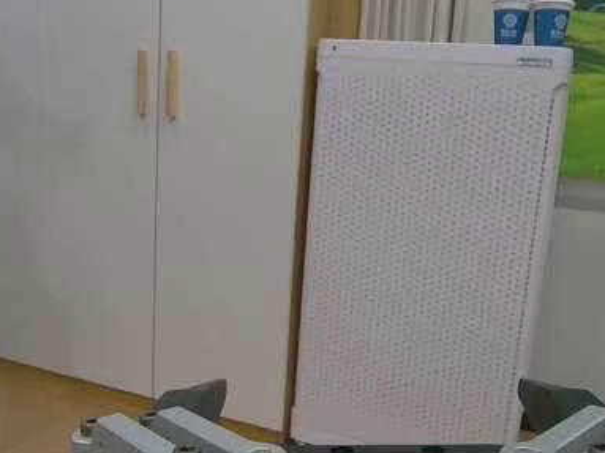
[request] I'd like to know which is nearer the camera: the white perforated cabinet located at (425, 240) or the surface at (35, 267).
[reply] the white perforated cabinet located at (425, 240)
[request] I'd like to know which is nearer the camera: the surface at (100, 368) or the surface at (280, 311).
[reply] the surface at (280, 311)
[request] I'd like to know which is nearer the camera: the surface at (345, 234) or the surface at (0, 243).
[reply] the surface at (345, 234)
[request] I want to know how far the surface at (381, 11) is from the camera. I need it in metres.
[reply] about 1.72 meters
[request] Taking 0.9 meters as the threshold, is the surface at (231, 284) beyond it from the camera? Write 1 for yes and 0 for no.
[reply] 1
